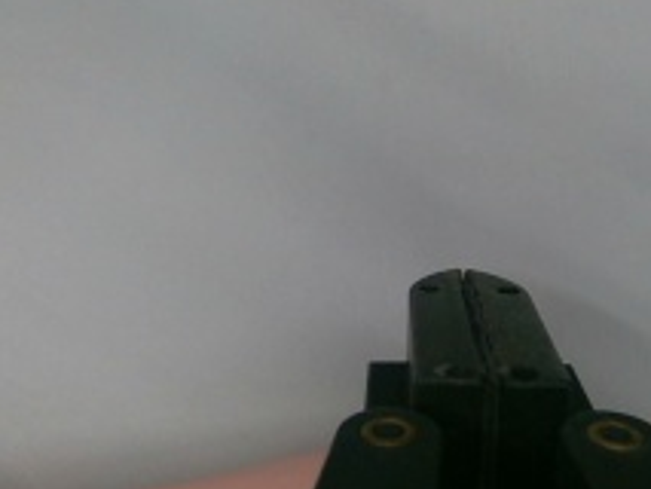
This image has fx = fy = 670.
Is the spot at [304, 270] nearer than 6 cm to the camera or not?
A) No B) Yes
A
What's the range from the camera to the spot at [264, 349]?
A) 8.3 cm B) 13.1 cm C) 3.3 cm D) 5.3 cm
B
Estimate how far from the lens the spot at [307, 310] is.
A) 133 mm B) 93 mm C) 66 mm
A
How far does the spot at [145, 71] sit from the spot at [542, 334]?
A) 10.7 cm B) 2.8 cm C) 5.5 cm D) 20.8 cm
A
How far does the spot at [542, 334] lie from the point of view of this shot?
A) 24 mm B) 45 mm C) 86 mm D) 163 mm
C
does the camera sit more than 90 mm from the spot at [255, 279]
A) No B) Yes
B
